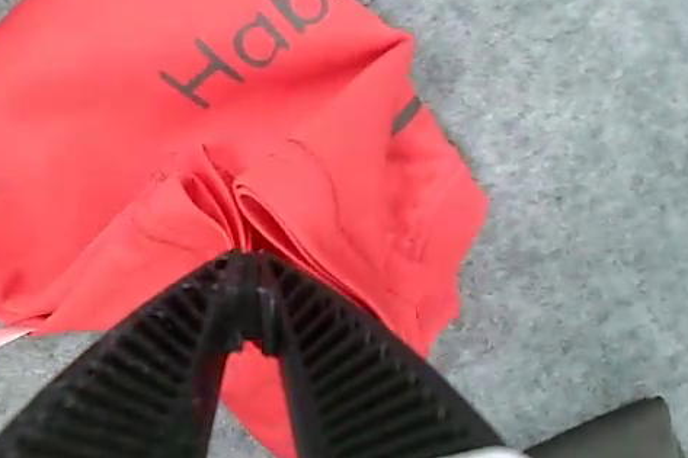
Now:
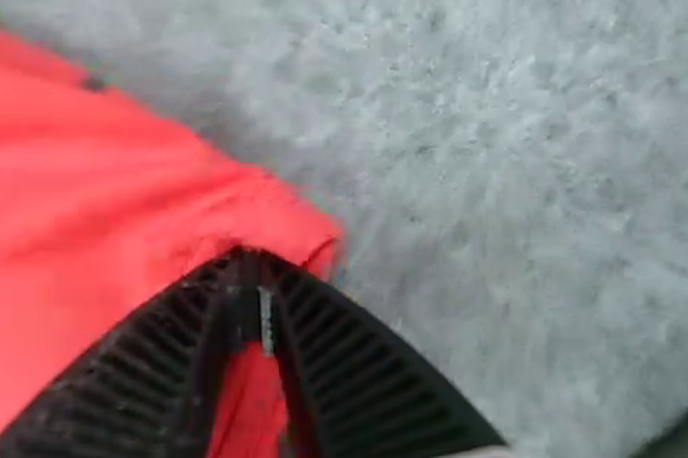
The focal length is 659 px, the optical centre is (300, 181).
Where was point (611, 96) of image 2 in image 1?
[663, 206]
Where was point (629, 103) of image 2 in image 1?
[670, 214]
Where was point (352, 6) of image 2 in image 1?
[560, 106]
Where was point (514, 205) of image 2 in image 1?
[589, 248]
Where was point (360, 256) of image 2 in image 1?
[495, 246]
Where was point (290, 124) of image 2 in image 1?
[496, 156]
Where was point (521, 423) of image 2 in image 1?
[534, 381]
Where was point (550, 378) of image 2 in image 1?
[562, 358]
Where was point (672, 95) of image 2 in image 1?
out of view
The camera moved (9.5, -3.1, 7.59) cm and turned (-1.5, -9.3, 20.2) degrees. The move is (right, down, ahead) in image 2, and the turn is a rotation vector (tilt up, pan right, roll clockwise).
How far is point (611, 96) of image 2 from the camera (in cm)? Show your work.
Match in image 1: (663, 206)
Lens distortion: small
Without the rotation = (663, 206) rotated by (1.5, 9.3, -20.2) degrees = (797, 29)
Shift in x = 797 - 611 = 186 px
Pixels from centre = 797 - 300 = 497 px
Depth = (focal length * move right - pixels from centre * move ahead) / shift = (659 * 9.5 - 497 * 7.59) / 186 = (6260.5 - 3772.23) / 186 = 2488.27 / 186 = 13.4 cm
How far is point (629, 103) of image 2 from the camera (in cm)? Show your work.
Match in image 1: (670, 214)
Lens distortion: small
Without the rotation = (670, 214) rotated by (1.5, 9.3, -20.2) degrees = (809, 35)
Shift in x = 809 - 629 = 180 px
Pixels from centre = 809 - 300 = 509 px
Depth = (focal length * move right - pixels from centre * move ahead) / shift = (659 * 9.5 - 509 * 7.59) / 180 = (6260.5 - 3863.31) / 180 = 2397.19 / 180 = 13.3 cm
